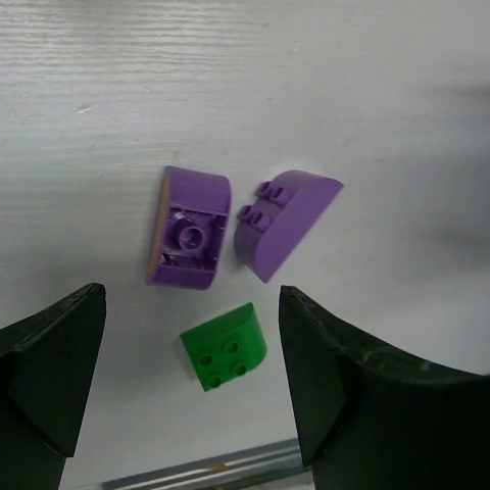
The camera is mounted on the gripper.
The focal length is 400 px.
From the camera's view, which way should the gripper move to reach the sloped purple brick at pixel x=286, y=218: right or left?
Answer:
right
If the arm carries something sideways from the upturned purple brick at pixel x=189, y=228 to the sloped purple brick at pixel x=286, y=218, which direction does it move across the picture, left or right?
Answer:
right
